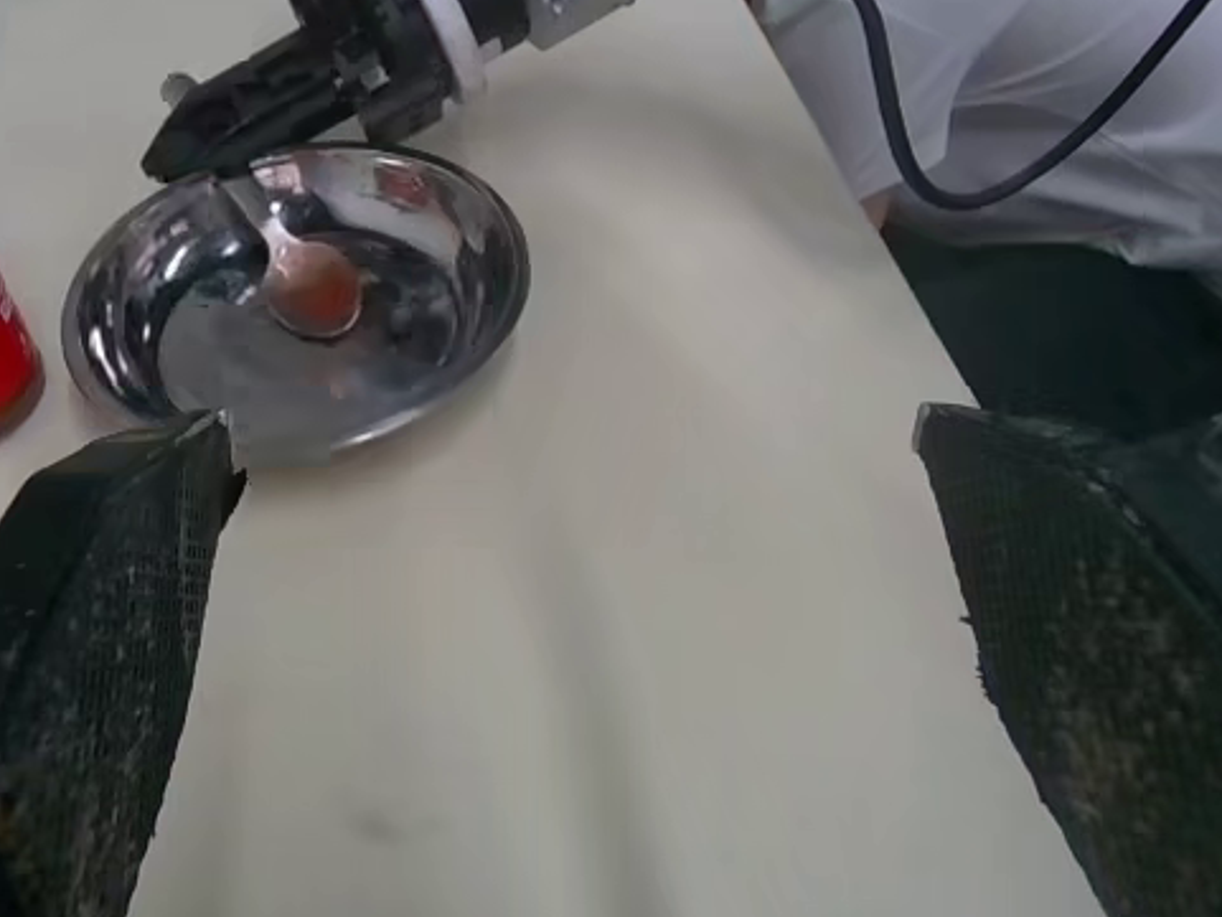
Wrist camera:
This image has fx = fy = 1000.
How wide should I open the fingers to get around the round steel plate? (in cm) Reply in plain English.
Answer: The real-world width of the round steel plate is close to 13.6 cm.
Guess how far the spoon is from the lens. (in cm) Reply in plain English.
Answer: The spoon is at a depth of 32.0 cm.
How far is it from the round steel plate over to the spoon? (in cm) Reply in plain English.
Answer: Measured in 3D, the distance from the round steel plate to the spoon is 4.3 cm.
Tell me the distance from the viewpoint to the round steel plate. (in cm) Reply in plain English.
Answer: The camera sees the round steel plate at a depth of 32.9 cm.
